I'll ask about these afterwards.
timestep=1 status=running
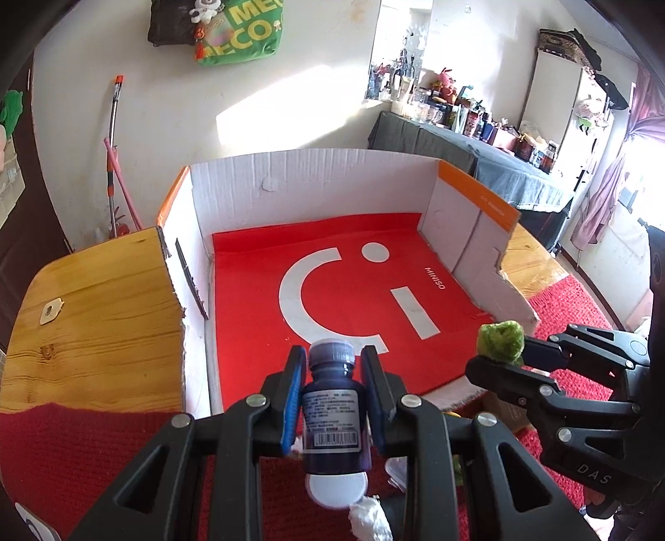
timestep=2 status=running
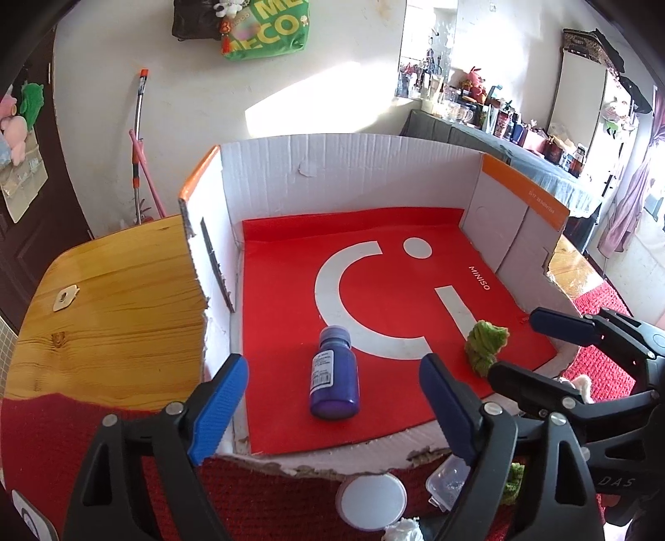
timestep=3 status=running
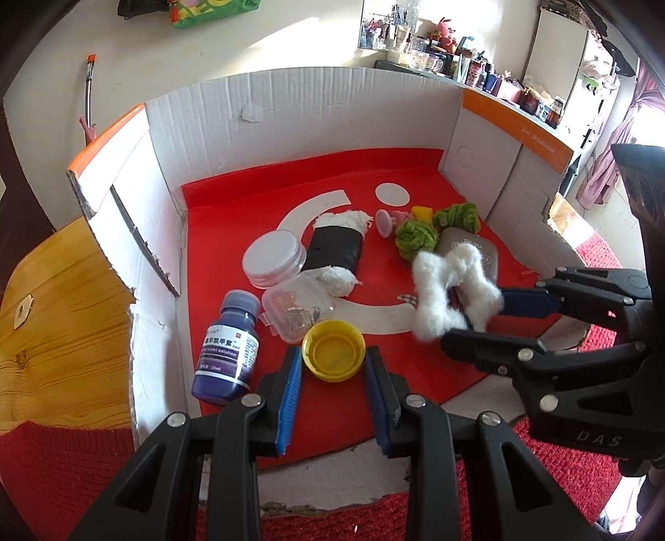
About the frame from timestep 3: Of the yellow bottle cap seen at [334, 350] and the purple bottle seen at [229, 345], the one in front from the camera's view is the purple bottle.
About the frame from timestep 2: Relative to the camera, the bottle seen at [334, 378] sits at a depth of 0.132 meters.
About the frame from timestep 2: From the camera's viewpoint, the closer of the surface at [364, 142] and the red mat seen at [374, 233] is the surface at [364, 142].
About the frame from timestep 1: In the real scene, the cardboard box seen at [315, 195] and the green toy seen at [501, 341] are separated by 0.224 meters, point to point.
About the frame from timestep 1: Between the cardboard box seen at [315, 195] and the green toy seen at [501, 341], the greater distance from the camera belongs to the cardboard box.
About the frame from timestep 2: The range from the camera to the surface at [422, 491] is 0.112 meters.
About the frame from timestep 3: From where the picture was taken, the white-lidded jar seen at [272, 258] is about 0.148 meters away.
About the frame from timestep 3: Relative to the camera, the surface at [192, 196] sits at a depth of 0.179 meters.
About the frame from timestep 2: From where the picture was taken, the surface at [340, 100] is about 0.947 meters away.
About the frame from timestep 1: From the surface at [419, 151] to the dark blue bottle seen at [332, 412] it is 1.086 meters.
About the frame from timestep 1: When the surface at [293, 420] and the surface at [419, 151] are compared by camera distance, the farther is the surface at [419, 151].
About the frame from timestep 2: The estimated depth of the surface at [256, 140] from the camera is 0.184 meters.
